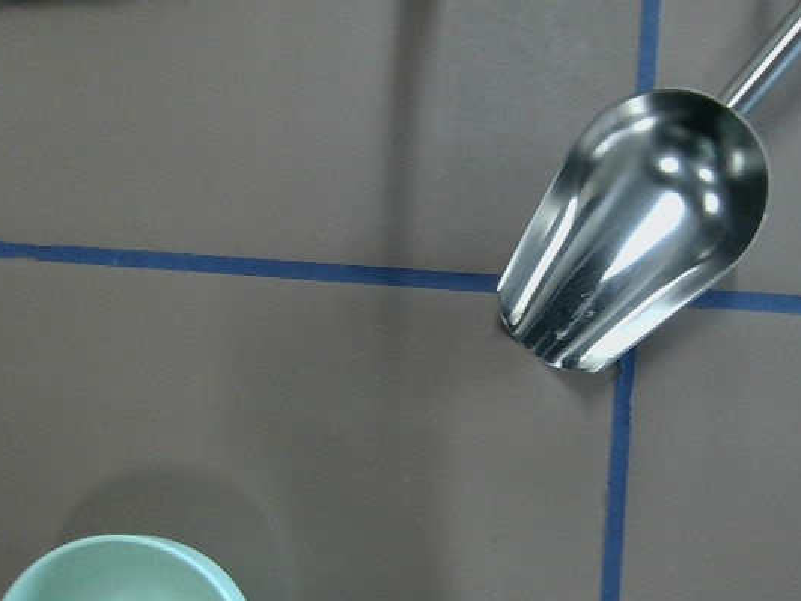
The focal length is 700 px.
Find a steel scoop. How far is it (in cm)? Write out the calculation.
Position in the image: (640, 226)
Endpoints: (592, 122), (760, 220)
Size in pixels = √((760 - 592)² + (220 - 122)²) = 194 px
Physical size ≈ 9.4 cm
Distance = focal length · physical size / size in pixels = 700 · 9.4 / 194 = 33.9 cm
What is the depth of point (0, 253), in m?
0.403
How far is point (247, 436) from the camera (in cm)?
38.8
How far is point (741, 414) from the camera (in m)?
0.368
